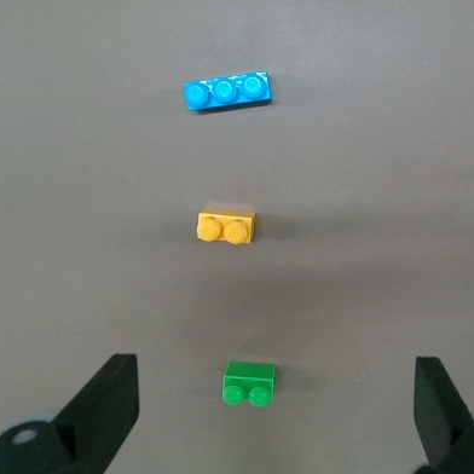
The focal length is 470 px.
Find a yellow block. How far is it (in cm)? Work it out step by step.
Position in the image: (217, 223)
Edges: (197, 223), (252, 228)
Span in the image = √((252 − 197)² + (228 − 223)²) = 55 px
Physical span ≈ 6.4 cm
Depth = focal length × physical span / span in the image = 470 × 6.4 / 55 = 54.7 cm
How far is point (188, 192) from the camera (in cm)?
58.1
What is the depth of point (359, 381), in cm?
62.0
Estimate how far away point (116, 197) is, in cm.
58.0
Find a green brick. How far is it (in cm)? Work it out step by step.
Position in the image: (249, 380)
Edges: (224, 381), (273, 386)
Span in the image = √((273 − 224)² + (386 − 381)²) = 49 px
Physical span ≈ 6.1 cm
Depth = focal length × physical span / span in the image = 470 × 6.1 / 49 = 58.5 cm
